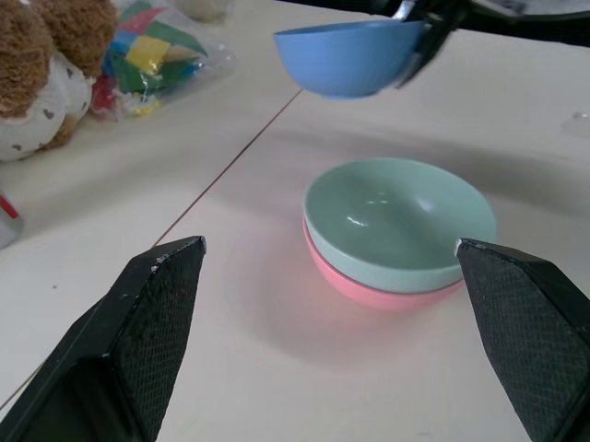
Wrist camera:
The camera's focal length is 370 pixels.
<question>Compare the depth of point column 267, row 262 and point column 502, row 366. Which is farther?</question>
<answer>Point column 267, row 262</answer>
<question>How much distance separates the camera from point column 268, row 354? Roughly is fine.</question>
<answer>23 centimetres</answer>
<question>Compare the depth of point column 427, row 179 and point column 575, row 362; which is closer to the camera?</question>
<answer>Point column 575, row 362</answer>
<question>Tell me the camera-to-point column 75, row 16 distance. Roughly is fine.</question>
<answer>33 centimetres</answer>
